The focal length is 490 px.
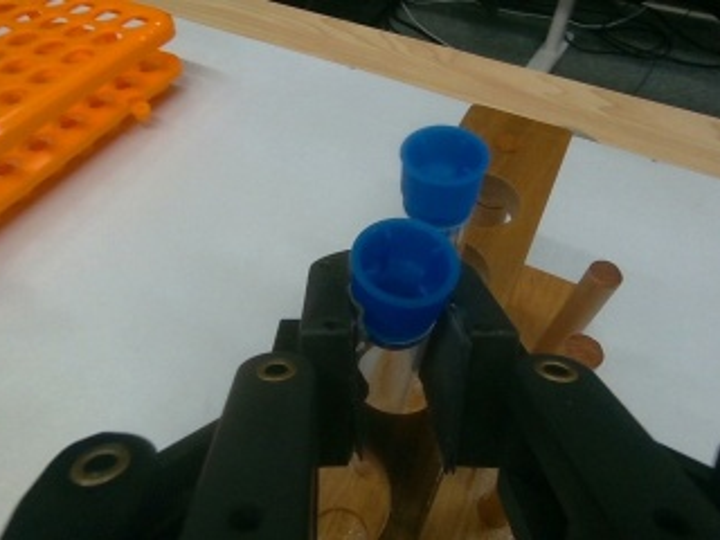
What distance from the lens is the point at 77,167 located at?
275 millimetres

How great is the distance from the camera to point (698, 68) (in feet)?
4.977

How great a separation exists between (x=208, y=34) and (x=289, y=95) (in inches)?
4.28

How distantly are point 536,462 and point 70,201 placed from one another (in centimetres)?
27.1

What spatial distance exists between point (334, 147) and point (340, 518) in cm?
20.4

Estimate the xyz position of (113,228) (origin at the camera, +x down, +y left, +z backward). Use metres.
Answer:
(-0.022, 0.127, -0.247)

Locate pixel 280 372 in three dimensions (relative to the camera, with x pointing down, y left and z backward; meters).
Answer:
(0.015, 0.012, -0.072)

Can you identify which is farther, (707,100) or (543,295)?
(707,100)

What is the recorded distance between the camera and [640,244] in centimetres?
24.6

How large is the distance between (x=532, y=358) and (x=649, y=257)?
20.2cm

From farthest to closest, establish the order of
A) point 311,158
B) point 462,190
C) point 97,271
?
point 311,158 → point 97,271 → point 462,190

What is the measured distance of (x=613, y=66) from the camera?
151.8cm

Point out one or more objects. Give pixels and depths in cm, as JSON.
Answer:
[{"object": "wooden rack", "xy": [525, 158], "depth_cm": 15.3}, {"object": "blue-capped test tube", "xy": [406, 277], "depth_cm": 8.4}]

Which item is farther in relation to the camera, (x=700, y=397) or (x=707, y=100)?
(x=707, y=100)

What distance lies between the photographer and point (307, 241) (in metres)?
0.243

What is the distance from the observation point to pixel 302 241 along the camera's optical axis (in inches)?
9.58

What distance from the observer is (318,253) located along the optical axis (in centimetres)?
23.9

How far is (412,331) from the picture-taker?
8.4cm
